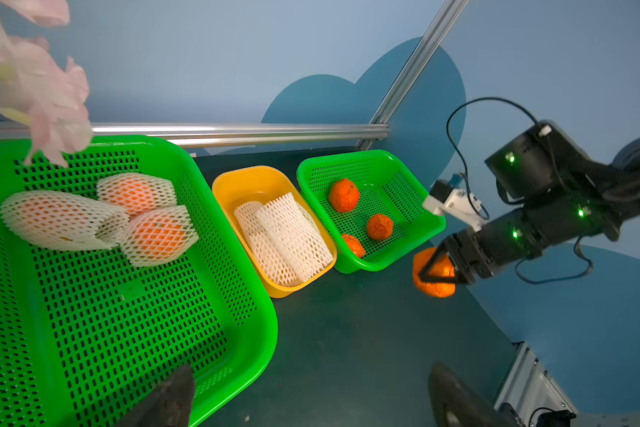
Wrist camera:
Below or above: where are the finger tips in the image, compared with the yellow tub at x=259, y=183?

In the image, the finger tips are below the yellow tub at x=259, y=183.

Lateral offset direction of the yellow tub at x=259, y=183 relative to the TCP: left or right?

Going by the photo, left.

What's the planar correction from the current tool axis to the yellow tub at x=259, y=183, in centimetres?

It's 11.0 cm left and 7.3 cm down in the gripper's frame.

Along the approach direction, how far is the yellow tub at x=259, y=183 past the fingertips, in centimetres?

42.2 cm along the approach axis.

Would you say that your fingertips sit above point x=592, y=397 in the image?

Yes.

